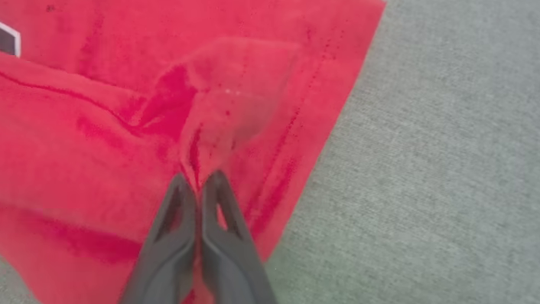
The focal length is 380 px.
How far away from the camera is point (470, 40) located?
232 mm

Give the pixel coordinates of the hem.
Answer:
[235, 93]

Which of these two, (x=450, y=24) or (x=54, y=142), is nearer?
(x=54, y=142)

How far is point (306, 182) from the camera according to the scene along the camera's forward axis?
173 mm

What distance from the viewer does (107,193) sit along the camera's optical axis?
0.429 feet

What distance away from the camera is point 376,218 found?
0.577ft

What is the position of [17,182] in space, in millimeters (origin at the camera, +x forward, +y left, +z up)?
(131, 97, -13)

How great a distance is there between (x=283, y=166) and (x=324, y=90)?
0.136ft

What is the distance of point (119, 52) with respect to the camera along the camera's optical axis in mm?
164

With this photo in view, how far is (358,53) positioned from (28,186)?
155 mm

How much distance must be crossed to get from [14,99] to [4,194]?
40 millimetres

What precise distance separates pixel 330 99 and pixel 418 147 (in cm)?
4.8

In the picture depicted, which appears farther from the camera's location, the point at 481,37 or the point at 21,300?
the point at 481,37

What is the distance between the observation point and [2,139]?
0.131 meters

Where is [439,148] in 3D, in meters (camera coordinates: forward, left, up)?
(0.196, -0.077, 0.002)

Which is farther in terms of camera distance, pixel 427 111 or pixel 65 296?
pixel 427 111

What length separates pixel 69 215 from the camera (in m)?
0.132

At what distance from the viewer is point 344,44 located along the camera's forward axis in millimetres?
183
